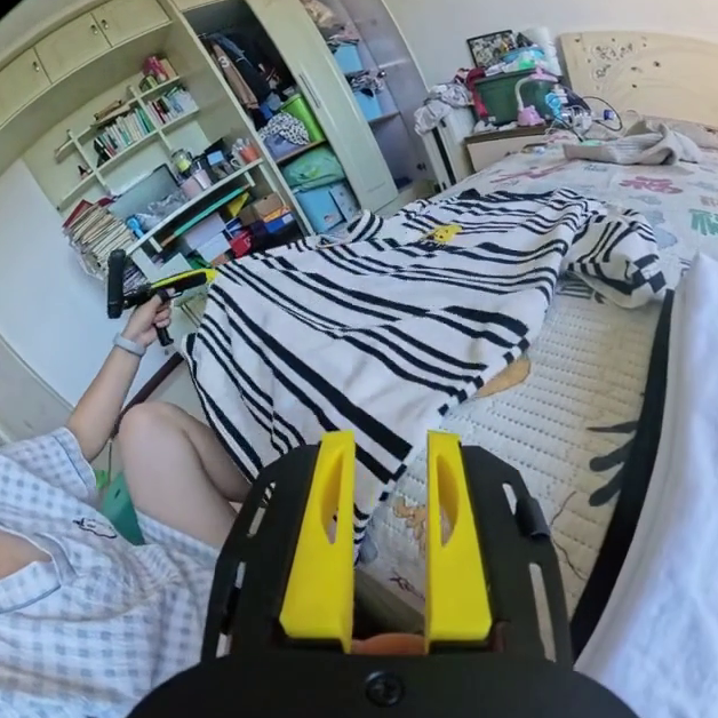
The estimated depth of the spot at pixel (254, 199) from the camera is 207.2 centimeters.
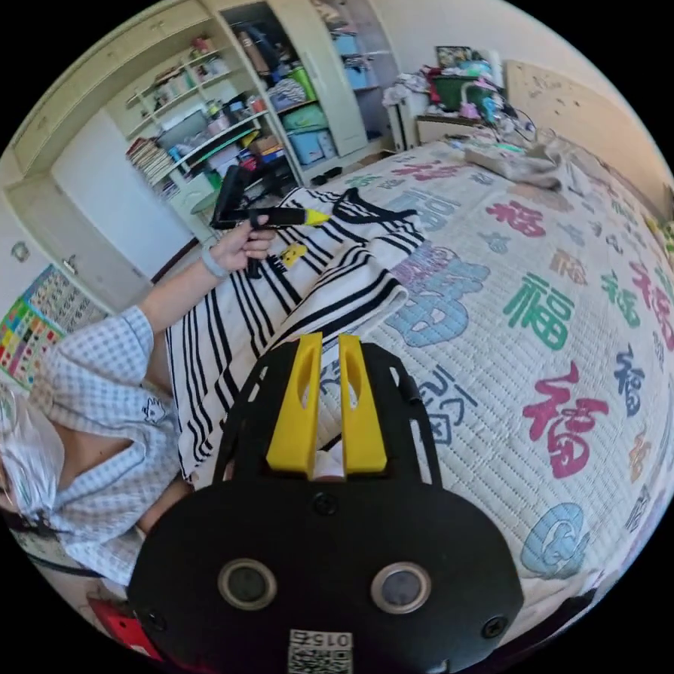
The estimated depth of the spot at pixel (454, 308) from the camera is 22.3 centimeters.
